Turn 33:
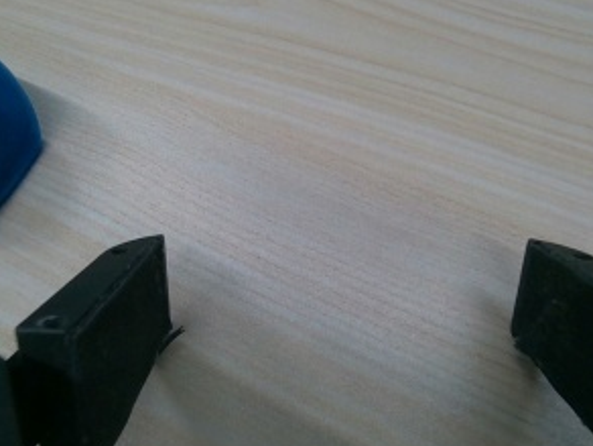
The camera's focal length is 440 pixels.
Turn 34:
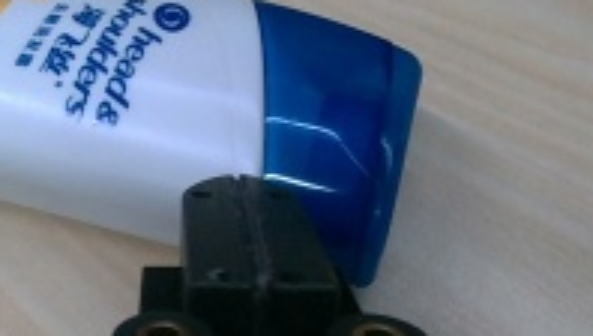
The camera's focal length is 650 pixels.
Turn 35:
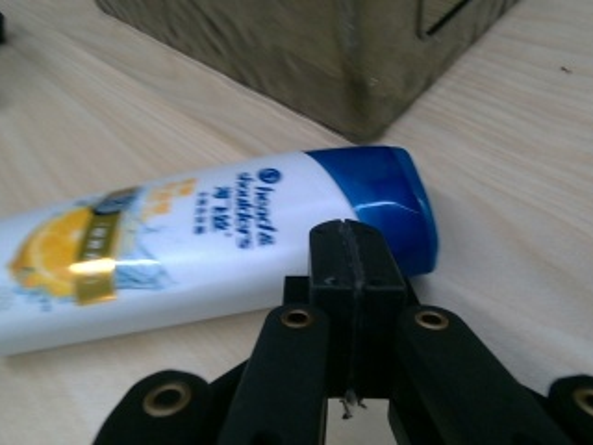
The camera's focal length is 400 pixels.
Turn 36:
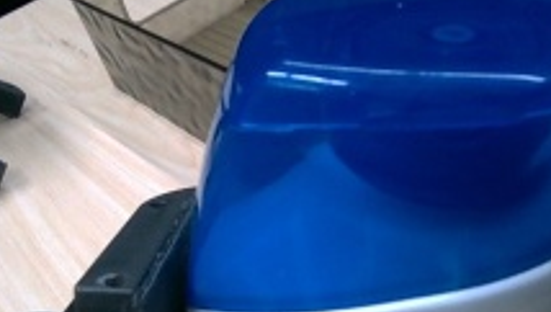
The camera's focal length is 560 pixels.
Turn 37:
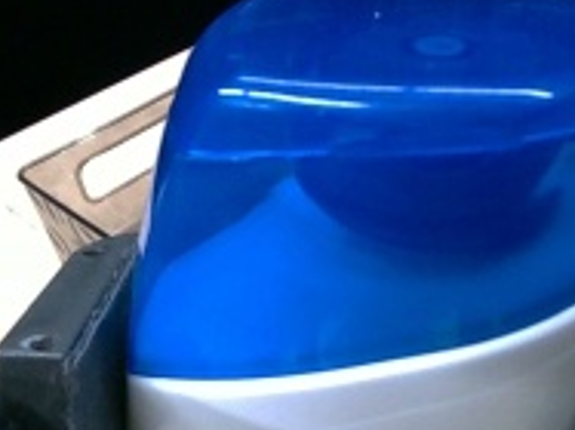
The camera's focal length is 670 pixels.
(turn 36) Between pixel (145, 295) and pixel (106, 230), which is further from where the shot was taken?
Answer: Pixel (106, 230)
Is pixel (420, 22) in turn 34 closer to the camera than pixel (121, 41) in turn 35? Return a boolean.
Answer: True
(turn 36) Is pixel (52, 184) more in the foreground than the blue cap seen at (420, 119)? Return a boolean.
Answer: False
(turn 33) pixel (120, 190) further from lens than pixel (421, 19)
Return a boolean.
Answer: False
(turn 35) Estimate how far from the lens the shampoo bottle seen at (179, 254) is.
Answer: 5.0 inches
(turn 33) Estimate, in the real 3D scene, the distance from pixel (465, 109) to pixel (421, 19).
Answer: 1.7 inches
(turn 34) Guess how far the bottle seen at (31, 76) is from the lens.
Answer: 4.6 inches
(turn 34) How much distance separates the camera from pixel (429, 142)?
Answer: 5.9 inches
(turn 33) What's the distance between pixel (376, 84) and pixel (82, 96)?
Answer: 3.6 inches
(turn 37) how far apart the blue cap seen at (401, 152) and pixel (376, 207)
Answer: 0.2 inches
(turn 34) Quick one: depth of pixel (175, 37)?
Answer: 4.7 inches
